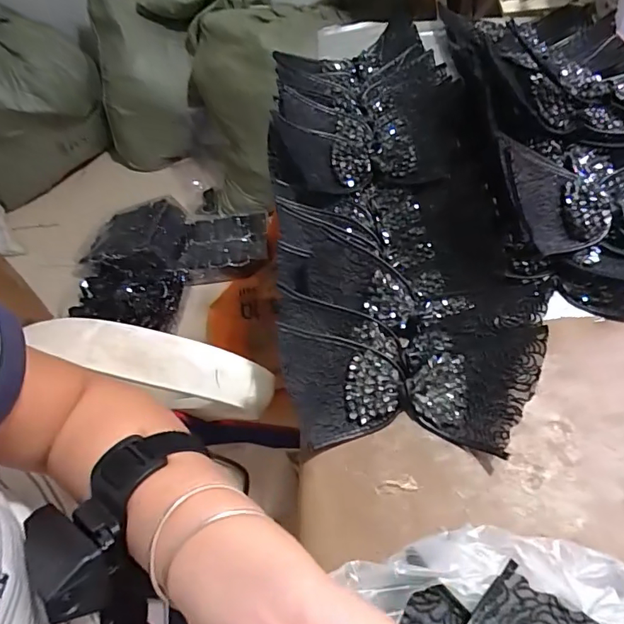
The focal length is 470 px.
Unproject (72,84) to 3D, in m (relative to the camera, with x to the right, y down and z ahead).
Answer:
(-0.707, -0.689, 1.465)

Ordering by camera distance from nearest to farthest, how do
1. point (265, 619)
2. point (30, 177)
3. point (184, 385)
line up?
point (265, 619) < point (184, 385) < point (30, 177)

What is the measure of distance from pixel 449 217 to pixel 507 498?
9.58 inches

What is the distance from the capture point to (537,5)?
67.9 cm

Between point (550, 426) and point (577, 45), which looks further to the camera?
point (577, 45)

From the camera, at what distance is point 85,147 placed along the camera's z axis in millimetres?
1559

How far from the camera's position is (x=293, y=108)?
499 mm

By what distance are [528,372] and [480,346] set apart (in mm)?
42

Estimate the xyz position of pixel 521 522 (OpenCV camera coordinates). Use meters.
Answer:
(0.153, 0.152, 0.335)

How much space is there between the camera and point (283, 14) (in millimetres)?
1321

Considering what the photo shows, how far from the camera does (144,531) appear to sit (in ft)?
0.894

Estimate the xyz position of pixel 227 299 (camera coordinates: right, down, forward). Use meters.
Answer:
(-0.208, -0.037, 1.241)

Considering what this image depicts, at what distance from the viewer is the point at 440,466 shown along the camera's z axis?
0.360 m

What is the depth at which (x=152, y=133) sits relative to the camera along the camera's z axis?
56.67 inches

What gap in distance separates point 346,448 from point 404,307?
0.126 m

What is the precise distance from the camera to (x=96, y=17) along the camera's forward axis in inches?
57.29

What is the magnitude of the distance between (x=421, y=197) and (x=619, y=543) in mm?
334

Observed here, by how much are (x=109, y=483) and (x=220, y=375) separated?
0.196m

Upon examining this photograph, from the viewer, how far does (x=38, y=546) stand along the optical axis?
285mm

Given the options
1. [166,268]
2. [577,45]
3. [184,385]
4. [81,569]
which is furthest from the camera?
[166,268]

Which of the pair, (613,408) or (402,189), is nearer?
(613,408)

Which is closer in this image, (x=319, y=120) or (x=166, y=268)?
(x=319, y=120)

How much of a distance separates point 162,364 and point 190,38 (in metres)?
1.229
